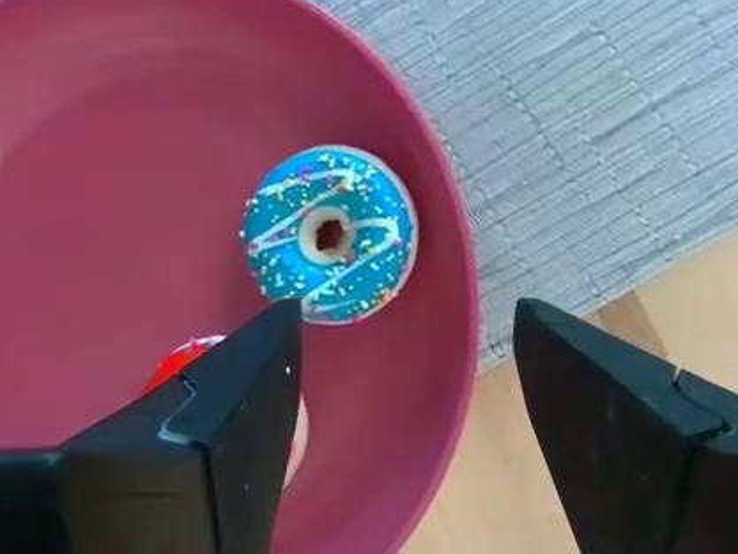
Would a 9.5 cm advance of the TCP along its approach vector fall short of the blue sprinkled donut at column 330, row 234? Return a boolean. false
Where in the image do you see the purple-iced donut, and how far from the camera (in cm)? I can't spot any purple-iced donut.
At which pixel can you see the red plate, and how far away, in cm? column 13, row 236, 18.7 cm
